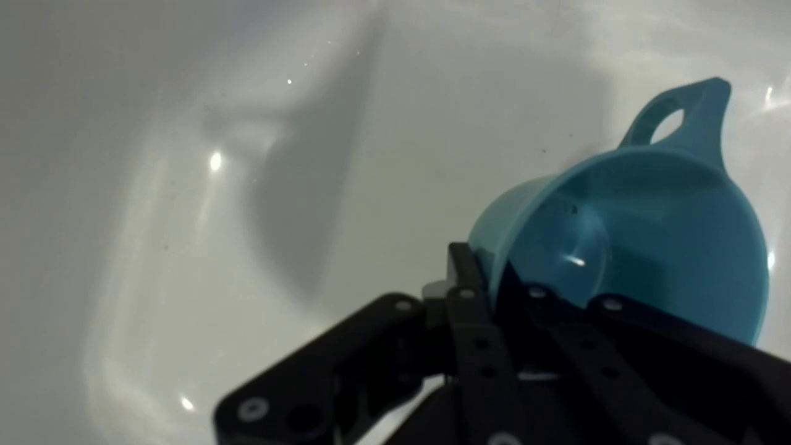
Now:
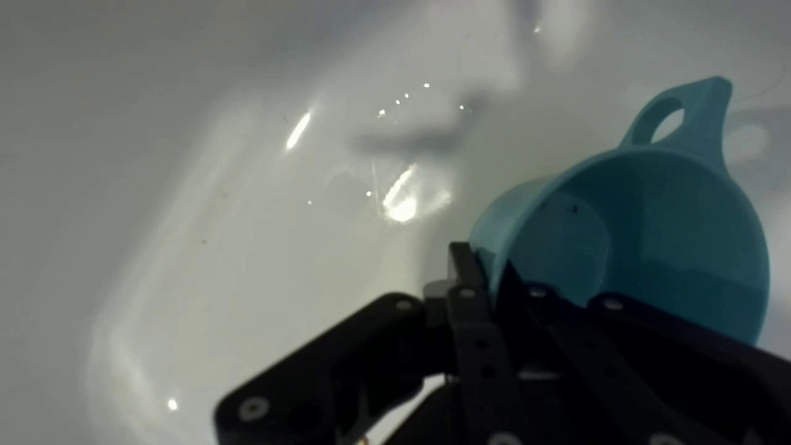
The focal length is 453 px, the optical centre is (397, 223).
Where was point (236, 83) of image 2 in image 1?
[147, 85]
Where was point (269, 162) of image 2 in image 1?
[205, 150]
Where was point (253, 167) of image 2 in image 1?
[191, 160]
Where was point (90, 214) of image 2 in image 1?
[33, 260]
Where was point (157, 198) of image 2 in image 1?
[102, 221]
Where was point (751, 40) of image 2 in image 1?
out of view
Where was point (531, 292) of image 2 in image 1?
on the gripper
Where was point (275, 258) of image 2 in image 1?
[241, 236]
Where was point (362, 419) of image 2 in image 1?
on the gripper
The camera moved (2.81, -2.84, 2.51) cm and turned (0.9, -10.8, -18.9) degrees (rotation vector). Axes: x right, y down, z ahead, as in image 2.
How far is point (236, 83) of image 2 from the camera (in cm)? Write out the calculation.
Match in image 1: (147, 85)
Lens distortion: small
Without the rotation = (147, 85) rotated by (-0.9, 10.8, 18.9) degrees = (300, 47)
Disparity in x = 300 - 236 = 64 px
Pixels from centre = 300 - 397 = -97 px
Depth = (focal length * move right - pixels from centre * move ahead) / disparity = (453 * 2.81 - (-97) * 2.51) / 64 = (1272.93 - (-243.47)) / 64 = 1516.4 / 64 = 23.7 cm
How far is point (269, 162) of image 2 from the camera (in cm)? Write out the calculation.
Match in image 1: (205, 150)
Lens distortion: small
Without the rotation = (205, 150) rotated by (-0.9, 10.8, 18.9) degrees = (329, 119)
Disparity in x = 329 - 269 = 60 px
Pixels from centre = 329 - 397 = -68 px
Depth = (focal length * move right - pixels from centre * move ahead) / disparity = (453 * 2.81 - (-68) * 2.51) / 60 = (1272.93 - (-170.68)) / 60 = 1443.61 / 60 = 24.1 cm
